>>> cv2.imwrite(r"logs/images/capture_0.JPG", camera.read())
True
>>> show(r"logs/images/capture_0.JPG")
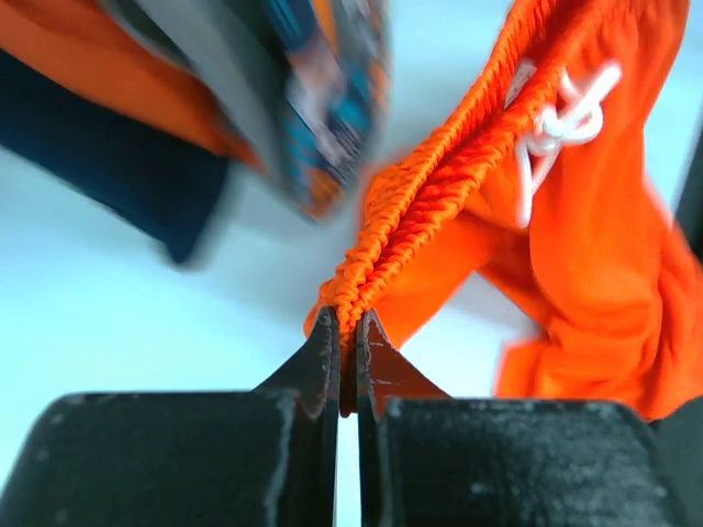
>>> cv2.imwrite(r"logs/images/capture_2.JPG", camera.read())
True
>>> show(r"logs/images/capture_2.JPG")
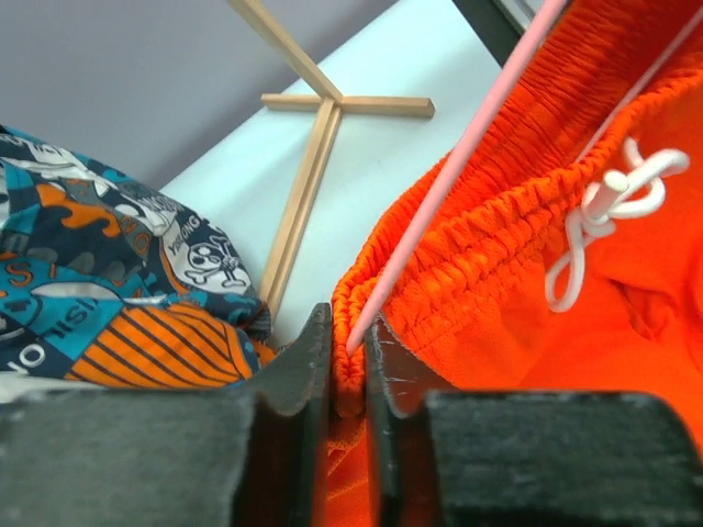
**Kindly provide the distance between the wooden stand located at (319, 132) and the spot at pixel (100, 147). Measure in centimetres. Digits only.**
36.3

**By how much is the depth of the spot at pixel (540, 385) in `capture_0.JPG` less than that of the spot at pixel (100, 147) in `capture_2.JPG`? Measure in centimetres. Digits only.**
26.5

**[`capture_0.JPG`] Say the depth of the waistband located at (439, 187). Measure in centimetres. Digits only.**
16.2

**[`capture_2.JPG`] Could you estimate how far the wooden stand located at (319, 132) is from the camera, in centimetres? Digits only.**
56.0

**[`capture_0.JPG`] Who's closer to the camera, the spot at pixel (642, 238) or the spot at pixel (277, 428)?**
spot at pixel (277, 428)

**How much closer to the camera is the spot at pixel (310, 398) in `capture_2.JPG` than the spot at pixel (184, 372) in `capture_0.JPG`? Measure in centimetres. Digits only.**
37.9

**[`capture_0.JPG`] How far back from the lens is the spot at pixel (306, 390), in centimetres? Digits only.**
7.9

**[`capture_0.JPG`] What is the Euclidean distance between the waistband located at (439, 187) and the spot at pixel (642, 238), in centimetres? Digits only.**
26.1

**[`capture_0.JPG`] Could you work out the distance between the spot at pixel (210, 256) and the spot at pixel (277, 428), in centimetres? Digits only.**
45.8

